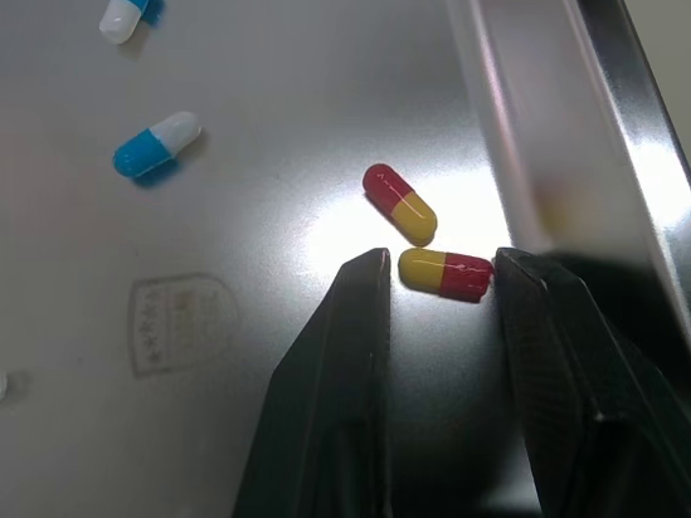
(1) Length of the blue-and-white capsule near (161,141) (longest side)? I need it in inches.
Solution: Around 0.8 inches
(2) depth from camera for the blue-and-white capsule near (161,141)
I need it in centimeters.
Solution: Around 11.1 centimeters
